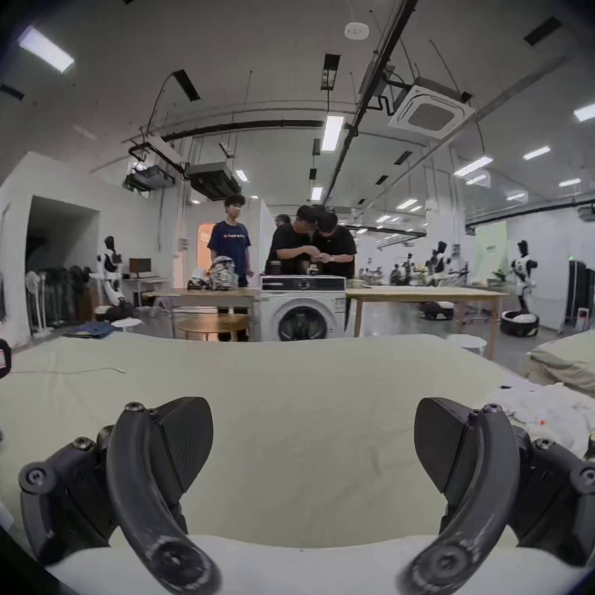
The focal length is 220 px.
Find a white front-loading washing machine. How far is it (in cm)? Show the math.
Pixel: (300, 306)
Opposite edges: (260, 308), (345, 308)
Apparent size = 345 - 260 = 85 px
Actual size ~ 58.3 cm
Distance = focal length * actual size / apparent size = 220 * 58.3 / 85 = 150.9 cm
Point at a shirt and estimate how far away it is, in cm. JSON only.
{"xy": [341, 242], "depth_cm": 209.3}
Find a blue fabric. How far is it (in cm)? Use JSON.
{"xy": [231, 240], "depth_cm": 222.7}
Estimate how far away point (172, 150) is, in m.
3.136
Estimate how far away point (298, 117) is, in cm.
388.4
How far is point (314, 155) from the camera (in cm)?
686.6
